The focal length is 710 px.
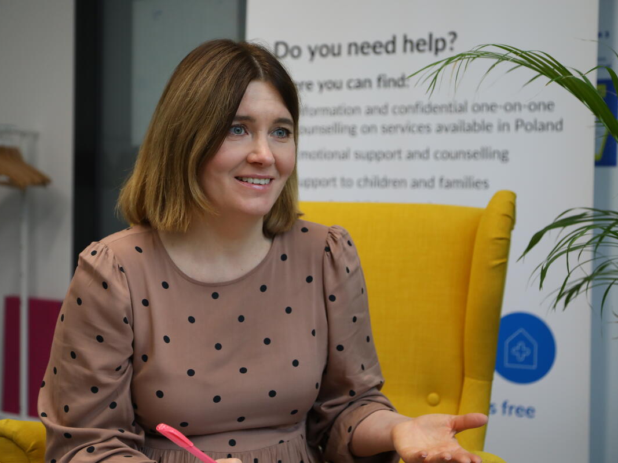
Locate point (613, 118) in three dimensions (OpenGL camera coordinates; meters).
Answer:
(0.61, 0.23, -1.42)

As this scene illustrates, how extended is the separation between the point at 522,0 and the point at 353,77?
2.17ft

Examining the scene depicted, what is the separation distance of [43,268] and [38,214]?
0.31m

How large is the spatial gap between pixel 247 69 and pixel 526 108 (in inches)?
54.6

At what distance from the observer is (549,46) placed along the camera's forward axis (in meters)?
2.40

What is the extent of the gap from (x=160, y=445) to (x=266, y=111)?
0.67 meters

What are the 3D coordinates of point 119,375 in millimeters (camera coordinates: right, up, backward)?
(-345, -262, -1298)

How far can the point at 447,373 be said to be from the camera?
176cm

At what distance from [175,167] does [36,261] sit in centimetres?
293

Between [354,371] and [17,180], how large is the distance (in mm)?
2615

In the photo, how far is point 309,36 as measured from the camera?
2818 millimetres

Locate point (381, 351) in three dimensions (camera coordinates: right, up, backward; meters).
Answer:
(0.19, -0.31, -1.83)

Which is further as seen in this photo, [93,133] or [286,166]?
[93,133]

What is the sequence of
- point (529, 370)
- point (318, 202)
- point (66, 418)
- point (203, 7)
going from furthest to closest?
1. point (203, 7)
2. point (529, 370)
3. point (318, 202)
4. point (66, 418)

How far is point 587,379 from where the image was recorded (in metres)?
2.37

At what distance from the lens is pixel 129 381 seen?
51.8 inches

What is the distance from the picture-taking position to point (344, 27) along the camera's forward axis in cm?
275

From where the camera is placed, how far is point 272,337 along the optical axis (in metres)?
1.41

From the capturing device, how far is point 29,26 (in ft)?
13.0

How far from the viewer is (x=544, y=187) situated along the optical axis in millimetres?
2410

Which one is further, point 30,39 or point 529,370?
point 30,39

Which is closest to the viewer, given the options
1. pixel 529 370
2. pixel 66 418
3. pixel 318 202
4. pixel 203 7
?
pixel 66 418

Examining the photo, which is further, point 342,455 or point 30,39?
point 30,39
